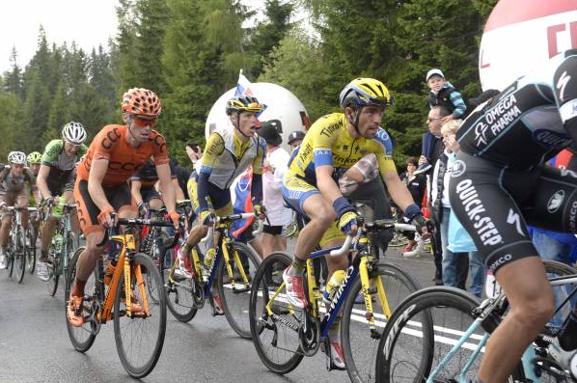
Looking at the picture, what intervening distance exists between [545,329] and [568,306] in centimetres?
15

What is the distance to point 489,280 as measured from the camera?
473 centimetres

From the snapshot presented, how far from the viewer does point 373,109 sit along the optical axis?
516cm

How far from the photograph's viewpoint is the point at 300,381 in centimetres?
537

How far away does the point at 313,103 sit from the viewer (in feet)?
101

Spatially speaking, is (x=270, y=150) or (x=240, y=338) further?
(x=270, y=150)

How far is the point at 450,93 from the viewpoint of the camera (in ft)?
31.2

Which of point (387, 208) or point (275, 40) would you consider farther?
point (275, 40)

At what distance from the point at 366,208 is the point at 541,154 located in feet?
11.1

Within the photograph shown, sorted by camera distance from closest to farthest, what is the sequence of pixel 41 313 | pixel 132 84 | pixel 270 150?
pixel 41 313, pixel 270 150, pixel 132 84

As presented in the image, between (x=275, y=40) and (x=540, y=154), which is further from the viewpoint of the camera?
(x=275, y=40)

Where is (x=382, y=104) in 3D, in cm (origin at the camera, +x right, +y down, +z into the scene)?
(64, -59, 511)

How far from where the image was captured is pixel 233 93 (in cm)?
2436

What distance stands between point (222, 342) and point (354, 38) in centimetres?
2266

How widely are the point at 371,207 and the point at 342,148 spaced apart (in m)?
1.32

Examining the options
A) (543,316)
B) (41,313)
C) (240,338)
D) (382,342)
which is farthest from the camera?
(41,313)

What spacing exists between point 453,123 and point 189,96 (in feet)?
128

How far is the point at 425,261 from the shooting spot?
12585 millimetres

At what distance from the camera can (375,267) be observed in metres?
4.75

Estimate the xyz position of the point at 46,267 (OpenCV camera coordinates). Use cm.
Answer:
(-338, 106, 1034)

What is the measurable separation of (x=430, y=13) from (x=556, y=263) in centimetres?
2075

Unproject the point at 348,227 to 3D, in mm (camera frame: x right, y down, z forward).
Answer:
(376, 223, 4680)

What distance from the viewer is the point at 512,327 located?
309 cm
